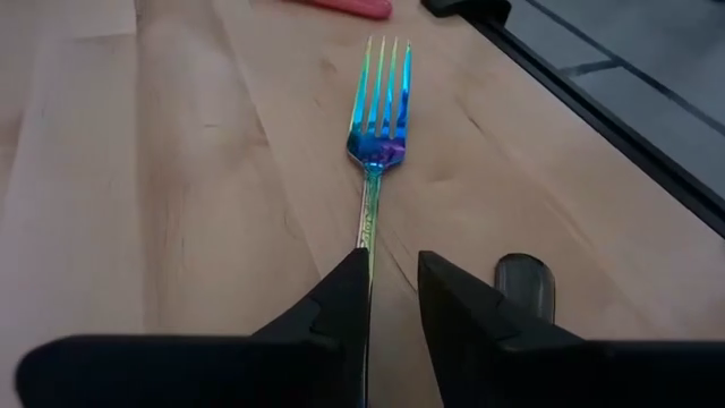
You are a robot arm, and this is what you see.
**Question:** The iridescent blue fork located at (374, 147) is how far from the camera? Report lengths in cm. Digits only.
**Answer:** 13.8

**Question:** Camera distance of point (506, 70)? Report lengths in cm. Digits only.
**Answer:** 18.8

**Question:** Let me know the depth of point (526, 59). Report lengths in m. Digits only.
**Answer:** 0.196

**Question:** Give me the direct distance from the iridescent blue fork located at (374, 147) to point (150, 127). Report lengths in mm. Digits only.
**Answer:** 90

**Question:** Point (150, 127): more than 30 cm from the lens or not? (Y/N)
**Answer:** N.

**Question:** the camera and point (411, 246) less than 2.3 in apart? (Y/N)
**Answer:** N.

